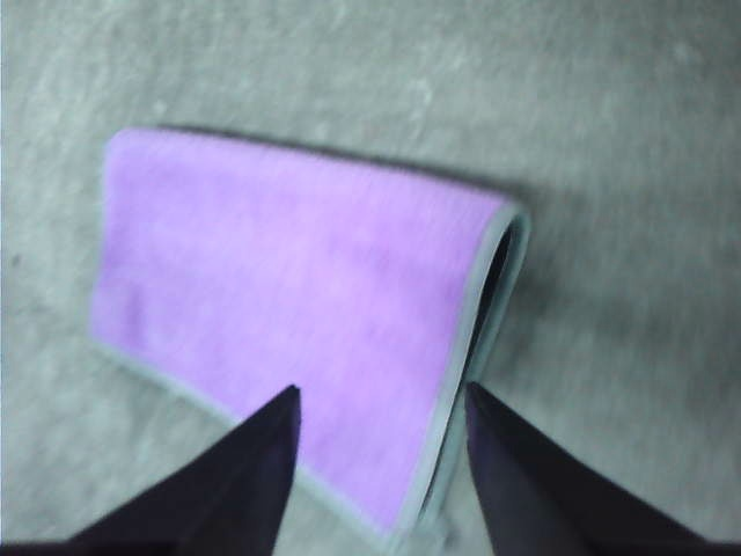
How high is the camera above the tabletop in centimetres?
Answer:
It's 17 cm up.
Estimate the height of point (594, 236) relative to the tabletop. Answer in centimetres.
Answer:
Its height is 0 cm.
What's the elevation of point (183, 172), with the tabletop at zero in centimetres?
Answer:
Its height is 2 cm.
